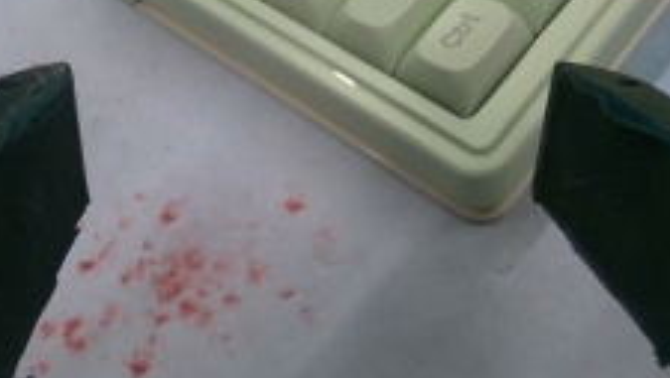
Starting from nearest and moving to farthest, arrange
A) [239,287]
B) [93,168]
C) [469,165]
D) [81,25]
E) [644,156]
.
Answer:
[644,156] < [469,165] < [239,287] < [93,168] < [81,25]

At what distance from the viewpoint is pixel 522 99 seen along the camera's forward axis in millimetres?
126

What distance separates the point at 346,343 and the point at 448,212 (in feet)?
0.116

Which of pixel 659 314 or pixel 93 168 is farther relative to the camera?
pixel 93 168

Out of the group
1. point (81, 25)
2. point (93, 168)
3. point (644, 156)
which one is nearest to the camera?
point (644, 156)

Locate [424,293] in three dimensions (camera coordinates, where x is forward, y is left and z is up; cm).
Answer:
(13.7, -1.8, -2.1)

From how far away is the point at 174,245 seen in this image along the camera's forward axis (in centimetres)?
15.5

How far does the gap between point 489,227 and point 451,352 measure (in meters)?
0.027

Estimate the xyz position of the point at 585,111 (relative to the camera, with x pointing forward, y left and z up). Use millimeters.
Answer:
(94, -35, 11)

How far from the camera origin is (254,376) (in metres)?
0.138

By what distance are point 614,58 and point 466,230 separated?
0.157ft

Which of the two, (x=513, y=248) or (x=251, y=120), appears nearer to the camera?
(x=513, y=248)

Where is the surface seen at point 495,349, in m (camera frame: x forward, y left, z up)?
(0.130, -0.031, -0.031)

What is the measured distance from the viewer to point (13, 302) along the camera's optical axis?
0.257 feet

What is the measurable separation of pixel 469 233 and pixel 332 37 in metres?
0.051

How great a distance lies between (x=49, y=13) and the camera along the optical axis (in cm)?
20.1

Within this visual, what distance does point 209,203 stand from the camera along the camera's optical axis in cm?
15.7

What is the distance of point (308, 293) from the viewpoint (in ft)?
0.468

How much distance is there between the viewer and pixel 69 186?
96 mm

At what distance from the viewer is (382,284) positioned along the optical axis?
140 mm

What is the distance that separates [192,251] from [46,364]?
0.141 feet

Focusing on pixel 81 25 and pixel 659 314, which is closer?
pixel 659 314

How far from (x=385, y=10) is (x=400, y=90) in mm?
17
